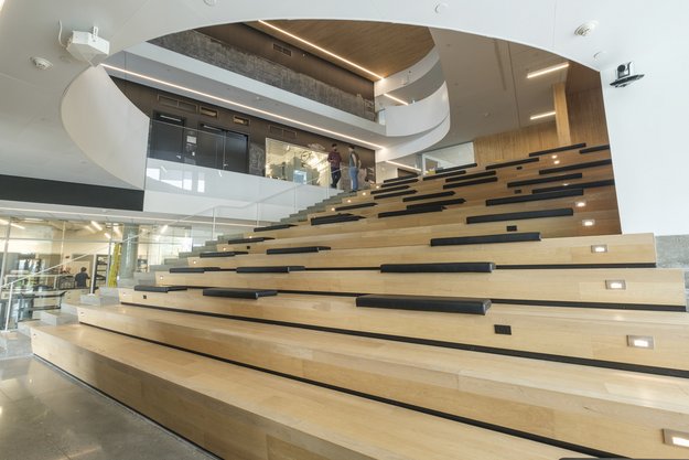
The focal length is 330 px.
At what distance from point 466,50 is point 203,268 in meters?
5.26

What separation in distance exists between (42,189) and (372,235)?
518 centimetres

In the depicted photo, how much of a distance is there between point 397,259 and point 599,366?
1.44 m

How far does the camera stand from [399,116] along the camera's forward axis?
11039 millimetres

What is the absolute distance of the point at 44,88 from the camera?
2588 millimetres

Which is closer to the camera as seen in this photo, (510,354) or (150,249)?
(510,354)

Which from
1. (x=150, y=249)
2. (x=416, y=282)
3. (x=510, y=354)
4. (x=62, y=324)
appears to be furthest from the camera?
(x=150, y=249)

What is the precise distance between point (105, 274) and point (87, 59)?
533cm

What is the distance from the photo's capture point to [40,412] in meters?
2.24

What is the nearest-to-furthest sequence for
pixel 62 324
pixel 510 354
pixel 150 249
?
pixel 510 354
pixel 62 324
pixel 150 249

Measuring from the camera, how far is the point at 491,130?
862cm

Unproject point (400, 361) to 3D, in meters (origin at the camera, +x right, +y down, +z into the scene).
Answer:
(0.26, 0.60, 1.52)

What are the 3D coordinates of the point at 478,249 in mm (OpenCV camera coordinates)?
(948, 140, 2348)

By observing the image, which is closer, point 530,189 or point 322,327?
point 322,327

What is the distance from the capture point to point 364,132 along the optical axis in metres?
11.2

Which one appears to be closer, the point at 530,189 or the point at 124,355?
the point at 124,355

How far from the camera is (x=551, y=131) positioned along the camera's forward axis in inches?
315

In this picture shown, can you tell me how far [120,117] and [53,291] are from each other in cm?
426

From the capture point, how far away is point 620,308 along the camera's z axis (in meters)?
1.66

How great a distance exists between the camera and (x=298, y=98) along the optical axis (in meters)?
9.42

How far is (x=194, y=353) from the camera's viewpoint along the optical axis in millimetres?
2422

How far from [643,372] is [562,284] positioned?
54 cm

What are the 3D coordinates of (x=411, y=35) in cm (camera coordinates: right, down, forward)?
(208, -599, 1028)
